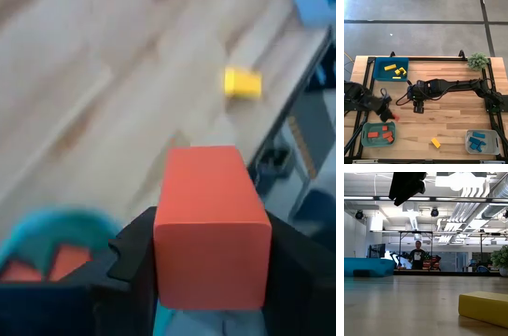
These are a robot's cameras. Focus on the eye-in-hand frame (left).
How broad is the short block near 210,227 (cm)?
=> 3.0
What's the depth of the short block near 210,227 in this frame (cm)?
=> 7.8
